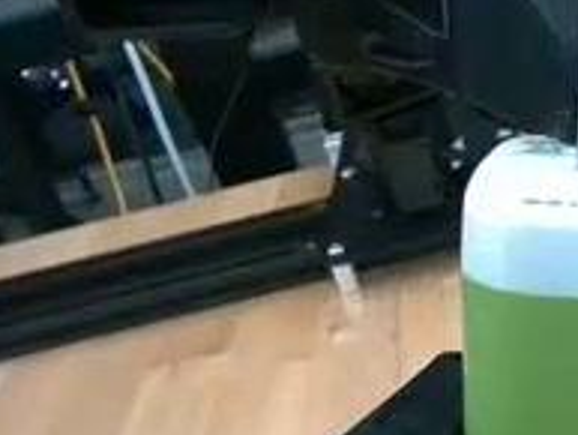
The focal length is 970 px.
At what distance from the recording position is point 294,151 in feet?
2.957

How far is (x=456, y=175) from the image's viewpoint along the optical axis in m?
0.565

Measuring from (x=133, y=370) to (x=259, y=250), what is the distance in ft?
0.346

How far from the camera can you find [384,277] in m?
0.570

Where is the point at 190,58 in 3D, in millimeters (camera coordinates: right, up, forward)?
(-80, 138, 897)

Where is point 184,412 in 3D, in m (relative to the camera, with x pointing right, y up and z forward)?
(-0.049, -0.098, 0.517)

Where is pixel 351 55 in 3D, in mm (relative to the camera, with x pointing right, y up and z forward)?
(10, 25, 155)

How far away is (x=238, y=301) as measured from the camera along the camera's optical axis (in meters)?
0.607

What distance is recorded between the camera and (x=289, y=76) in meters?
0.879

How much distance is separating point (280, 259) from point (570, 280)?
53.4 centimetres

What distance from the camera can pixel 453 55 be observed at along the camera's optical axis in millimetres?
123

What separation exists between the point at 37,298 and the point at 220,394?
0.638 ft

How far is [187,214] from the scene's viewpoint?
740mm

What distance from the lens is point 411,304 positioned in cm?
53.2

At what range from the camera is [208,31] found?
0.182m
